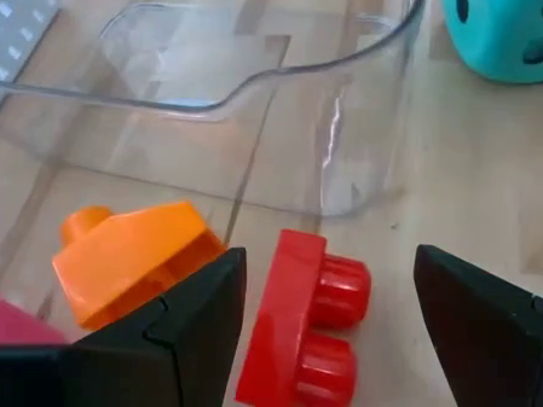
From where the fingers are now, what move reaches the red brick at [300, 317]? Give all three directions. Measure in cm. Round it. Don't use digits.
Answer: one centimetre left, then three centimetres down, then two centimetres forward
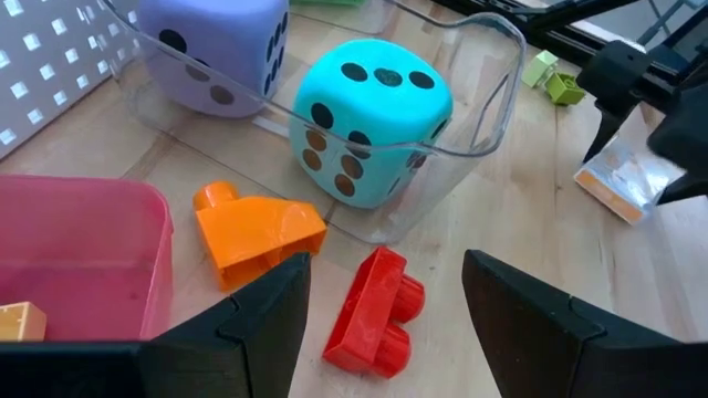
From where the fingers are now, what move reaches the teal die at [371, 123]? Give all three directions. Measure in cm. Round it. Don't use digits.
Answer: zero centimetres left, then three centimetres up, then ten centimetres forward
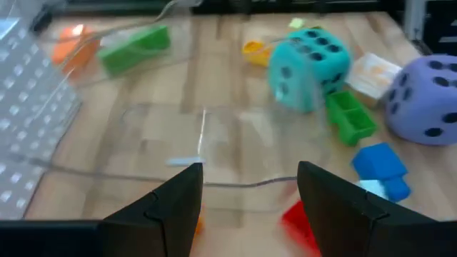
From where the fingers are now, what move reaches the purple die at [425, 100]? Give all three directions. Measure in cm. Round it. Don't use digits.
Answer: twenty centimetres right, then zero centimetres up, then fifteen centimetres forward
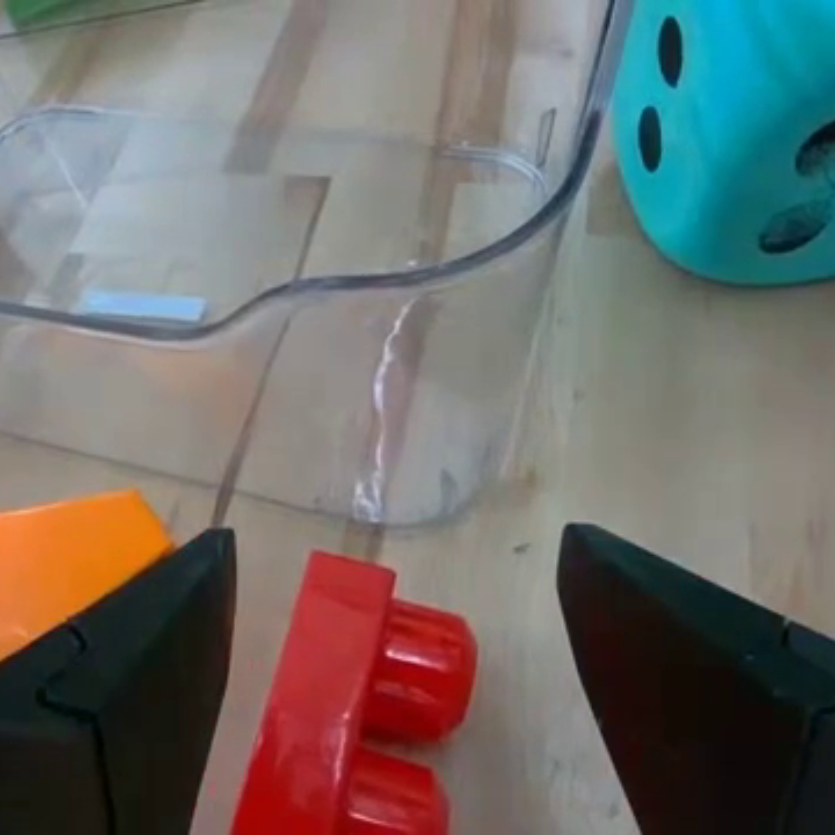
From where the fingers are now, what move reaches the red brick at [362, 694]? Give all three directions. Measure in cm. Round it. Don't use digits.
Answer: zero centimetres left, then four centimetres down, then two centimetres forward
